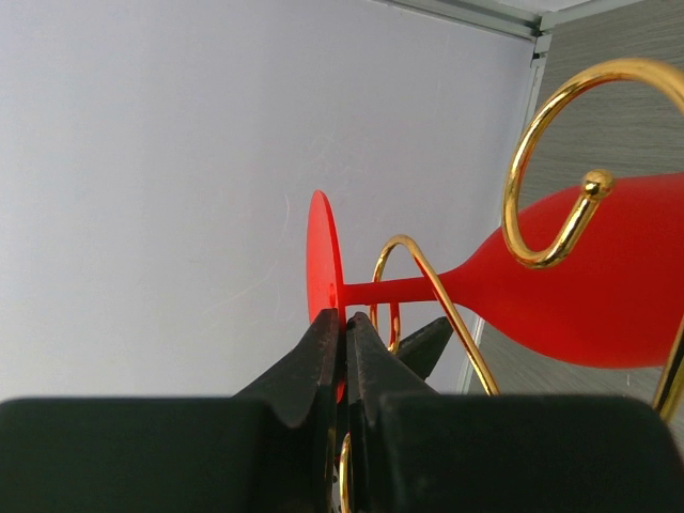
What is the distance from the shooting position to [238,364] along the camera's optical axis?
0.691m

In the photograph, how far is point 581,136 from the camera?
1.721 ft

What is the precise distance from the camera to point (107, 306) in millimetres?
617

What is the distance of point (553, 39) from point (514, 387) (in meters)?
0.454

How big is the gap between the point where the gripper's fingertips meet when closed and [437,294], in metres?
0.036

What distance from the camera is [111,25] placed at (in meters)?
0.532

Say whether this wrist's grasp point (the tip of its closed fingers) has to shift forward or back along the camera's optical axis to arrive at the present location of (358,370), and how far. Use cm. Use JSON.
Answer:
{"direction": "back", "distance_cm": 5.8}

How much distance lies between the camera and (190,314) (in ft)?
2.133

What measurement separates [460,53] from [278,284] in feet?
1.368

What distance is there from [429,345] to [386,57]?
446 mm

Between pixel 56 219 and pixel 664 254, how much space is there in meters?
0.623

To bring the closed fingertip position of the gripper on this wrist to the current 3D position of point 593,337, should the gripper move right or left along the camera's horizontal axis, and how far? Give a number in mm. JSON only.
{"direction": "right", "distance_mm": 91}

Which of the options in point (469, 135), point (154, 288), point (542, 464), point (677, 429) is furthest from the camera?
point (469, 135)

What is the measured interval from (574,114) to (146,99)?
1.677 feet

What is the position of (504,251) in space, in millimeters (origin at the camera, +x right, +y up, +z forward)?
(59, 2, 167)

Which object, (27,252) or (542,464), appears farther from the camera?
(27,252)

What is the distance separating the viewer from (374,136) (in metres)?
0.649

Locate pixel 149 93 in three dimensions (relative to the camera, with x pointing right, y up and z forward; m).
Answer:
(-0.232, 0.197, 0.561)

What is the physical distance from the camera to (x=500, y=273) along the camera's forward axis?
0.165 meters

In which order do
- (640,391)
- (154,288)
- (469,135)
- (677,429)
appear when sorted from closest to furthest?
(677,429), (640,391), (154,288), (469,135)

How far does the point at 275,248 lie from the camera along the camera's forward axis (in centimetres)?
65.6

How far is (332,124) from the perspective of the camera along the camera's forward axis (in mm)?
630

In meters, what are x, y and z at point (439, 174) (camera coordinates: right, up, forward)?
(0.147, 0.122, 0.692)

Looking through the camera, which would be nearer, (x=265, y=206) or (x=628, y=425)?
(x=628, y=425)

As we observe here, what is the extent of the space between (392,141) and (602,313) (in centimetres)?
53.0

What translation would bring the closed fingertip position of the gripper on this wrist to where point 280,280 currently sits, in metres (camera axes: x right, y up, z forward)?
(-0.088, -0.015, 0.522)

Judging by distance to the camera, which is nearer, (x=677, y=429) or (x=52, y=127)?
(x=677, y=429)
